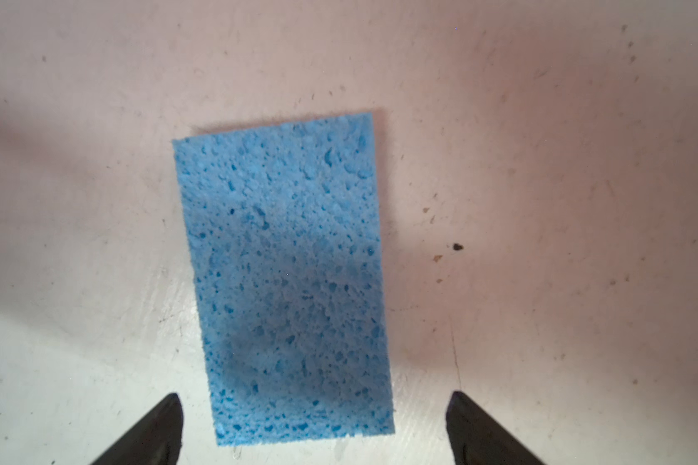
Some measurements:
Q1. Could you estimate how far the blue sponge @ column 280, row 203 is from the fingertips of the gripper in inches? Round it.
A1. 3 in

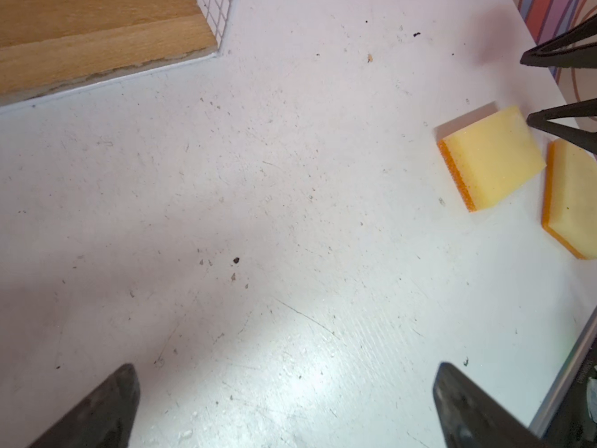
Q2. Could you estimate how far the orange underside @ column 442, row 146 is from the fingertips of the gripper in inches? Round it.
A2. 10 in

